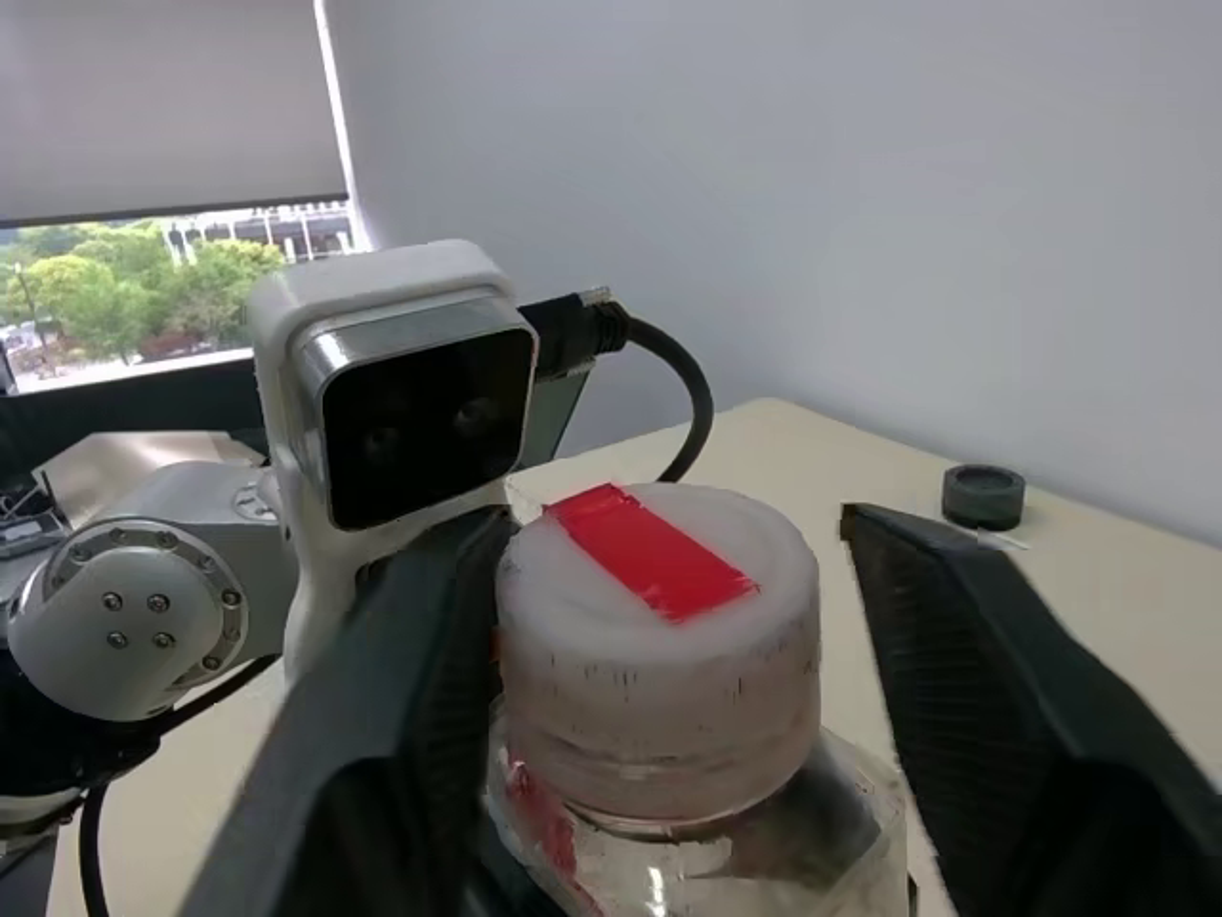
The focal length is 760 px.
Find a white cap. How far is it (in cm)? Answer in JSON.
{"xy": [646, 717], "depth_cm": 7.6}
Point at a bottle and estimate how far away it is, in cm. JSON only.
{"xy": [669, 782], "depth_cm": 7.9}
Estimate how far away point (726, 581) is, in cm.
8.5
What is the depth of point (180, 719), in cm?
23.3
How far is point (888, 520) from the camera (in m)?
0.088
